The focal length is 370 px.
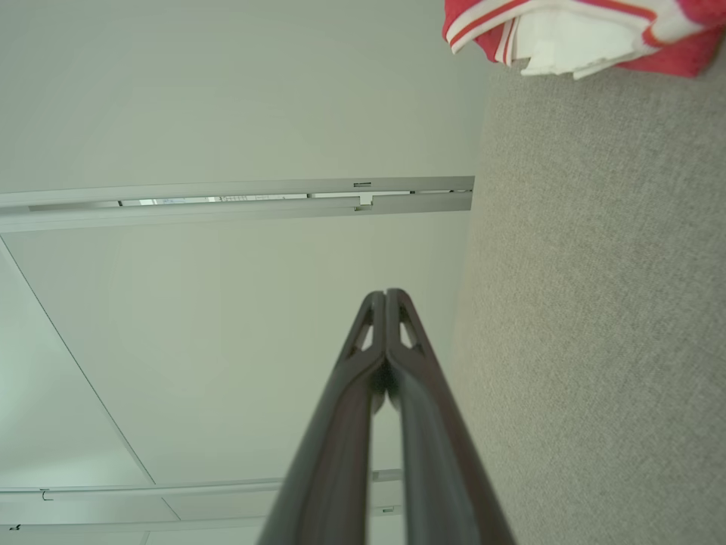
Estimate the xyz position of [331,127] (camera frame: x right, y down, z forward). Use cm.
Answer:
(-5.6, -26.3, 67.8)

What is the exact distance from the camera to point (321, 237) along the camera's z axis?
0.780 metres

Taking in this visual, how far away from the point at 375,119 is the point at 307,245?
283 millimetres

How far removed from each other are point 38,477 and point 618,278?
5.250 ft

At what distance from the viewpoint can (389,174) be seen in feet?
2.407

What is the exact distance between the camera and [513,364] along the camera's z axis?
0.303 meters

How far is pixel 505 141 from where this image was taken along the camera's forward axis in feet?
1.024

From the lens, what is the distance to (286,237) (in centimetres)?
77.2

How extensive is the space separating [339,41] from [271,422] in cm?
95.5

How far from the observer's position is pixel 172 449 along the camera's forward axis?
3.598 ft

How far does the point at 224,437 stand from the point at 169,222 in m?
0.675

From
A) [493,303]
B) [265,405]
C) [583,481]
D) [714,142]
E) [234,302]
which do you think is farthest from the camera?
[265,405]

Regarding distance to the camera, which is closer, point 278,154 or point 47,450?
point 278,154

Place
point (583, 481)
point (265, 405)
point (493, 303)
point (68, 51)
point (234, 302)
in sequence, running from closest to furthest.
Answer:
1. point (583, 481)
2. point (493, 303)
3. point (68, 51)
4. point (234, 302)
5. point (265, 405)

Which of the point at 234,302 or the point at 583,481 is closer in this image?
the point at 583,481

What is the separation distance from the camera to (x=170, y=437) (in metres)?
1.070

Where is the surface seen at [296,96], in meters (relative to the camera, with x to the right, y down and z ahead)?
(-0.113, -0.303, 0.644)

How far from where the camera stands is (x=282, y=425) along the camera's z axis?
3.538 ft

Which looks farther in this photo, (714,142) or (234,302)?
(234,302)

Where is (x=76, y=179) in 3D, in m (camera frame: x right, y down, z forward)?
(-0.525, -0.170, 0.686)

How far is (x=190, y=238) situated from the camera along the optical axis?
0.756 metres

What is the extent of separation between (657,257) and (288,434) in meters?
1.123

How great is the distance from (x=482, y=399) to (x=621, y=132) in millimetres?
298
